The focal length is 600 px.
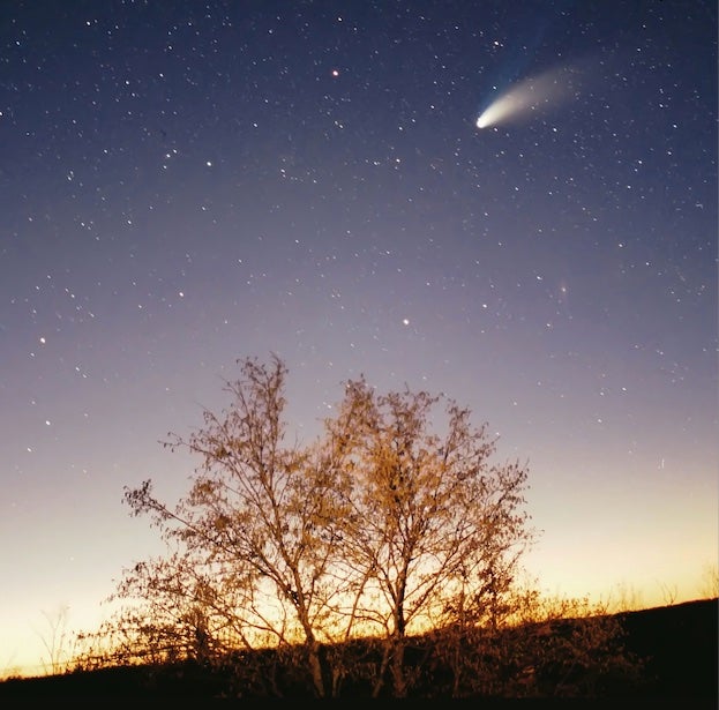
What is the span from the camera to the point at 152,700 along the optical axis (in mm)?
3725

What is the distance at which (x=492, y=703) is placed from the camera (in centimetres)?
285

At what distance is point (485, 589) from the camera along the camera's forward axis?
1221 cm

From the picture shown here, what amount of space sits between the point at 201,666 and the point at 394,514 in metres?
4.75

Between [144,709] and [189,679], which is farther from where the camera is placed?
[189,679]

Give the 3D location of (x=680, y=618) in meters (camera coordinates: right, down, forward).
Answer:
(14.28, 11.71, 26.72)

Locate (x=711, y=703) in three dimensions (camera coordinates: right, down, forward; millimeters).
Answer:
(1521, 1506, 2594)

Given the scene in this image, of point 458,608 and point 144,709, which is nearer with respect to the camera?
point 144,709

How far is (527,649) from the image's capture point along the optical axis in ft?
40.7

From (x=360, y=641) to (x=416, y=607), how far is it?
1.35 metres

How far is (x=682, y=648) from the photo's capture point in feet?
76.7

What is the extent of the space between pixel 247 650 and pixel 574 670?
7.13 metres

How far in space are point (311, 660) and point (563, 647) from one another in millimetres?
5294

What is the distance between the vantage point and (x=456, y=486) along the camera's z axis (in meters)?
13.2

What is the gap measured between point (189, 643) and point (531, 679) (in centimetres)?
685

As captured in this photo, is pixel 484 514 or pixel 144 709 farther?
pixel 484 514

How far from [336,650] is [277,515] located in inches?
115

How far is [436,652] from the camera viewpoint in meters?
12.0

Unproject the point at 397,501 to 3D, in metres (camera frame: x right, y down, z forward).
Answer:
(0.82, 3.16, 12.95)

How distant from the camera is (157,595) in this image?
11.6 meters

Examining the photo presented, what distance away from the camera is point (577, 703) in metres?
2.69
